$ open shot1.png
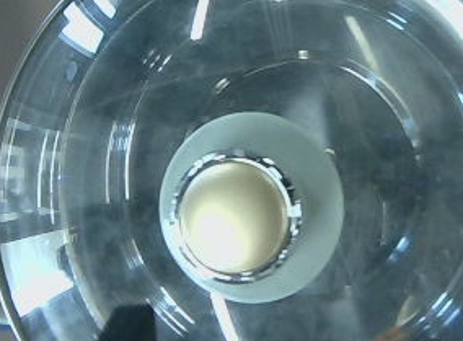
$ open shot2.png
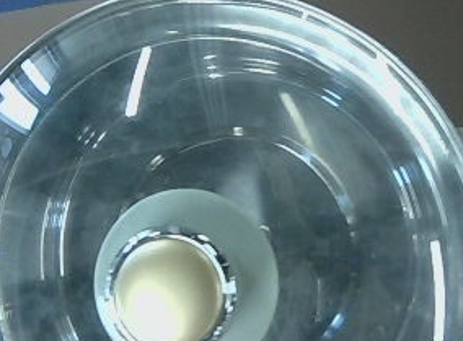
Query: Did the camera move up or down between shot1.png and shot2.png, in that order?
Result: up
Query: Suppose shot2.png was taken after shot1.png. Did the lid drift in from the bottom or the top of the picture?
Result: the top
